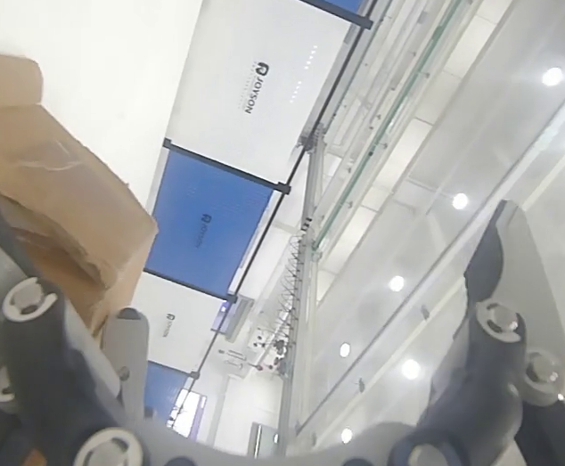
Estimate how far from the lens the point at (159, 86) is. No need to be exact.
Approximately 44 cm.
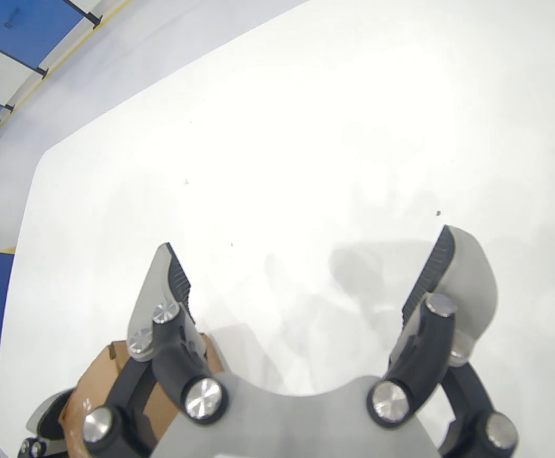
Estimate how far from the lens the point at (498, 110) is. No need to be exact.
Approximately 16 cm.
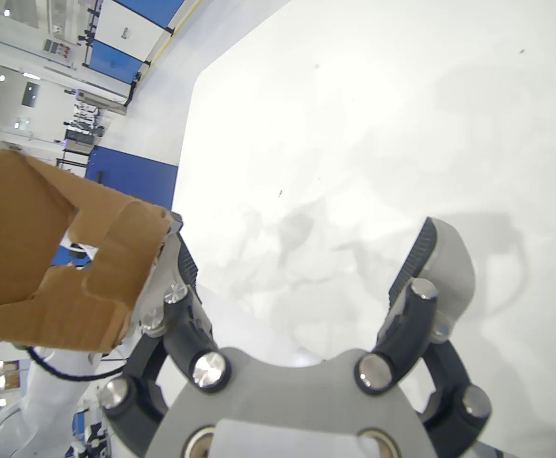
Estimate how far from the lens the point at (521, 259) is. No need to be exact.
Approximately 16 cm.
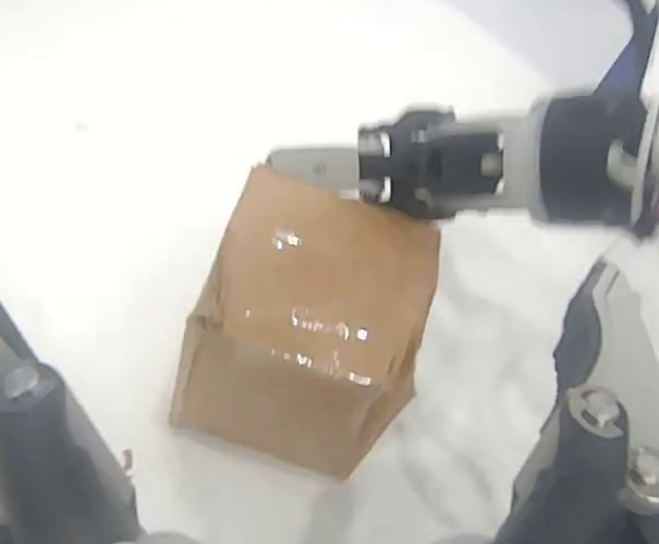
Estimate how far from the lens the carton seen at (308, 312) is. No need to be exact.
Approximately 18 cm.
